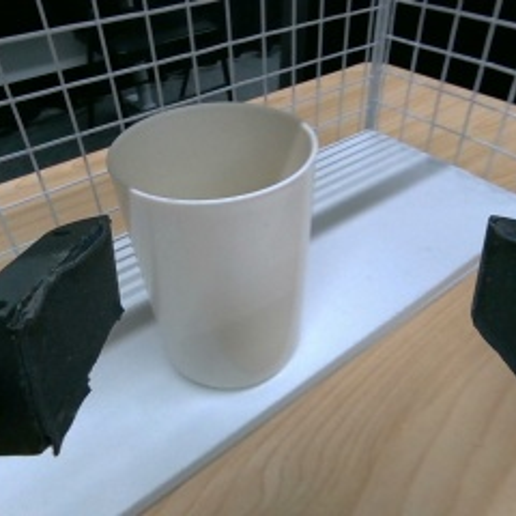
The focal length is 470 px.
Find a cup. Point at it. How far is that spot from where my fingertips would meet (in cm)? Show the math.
Where the fingertips would meet: pixel (308, 266), depth ≈ 11.2 cm
Cup: pixel (211, 166), depth ≈ 19.9 cm
Ahead = object depth − fingertip depth = 19.9 − 11.2 = 8.7 cm
Right of the fingertips ≈ -3.3 cm
Down from the fingertips ≈ -4.1 cm
Straight-line distance = √(ahead² + right² + down²) = √(8.7² + (-3.3)² + (-4.1)²) = 10.2 cm
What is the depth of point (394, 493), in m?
0.186
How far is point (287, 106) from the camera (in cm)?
47.1
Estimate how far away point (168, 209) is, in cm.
13.6
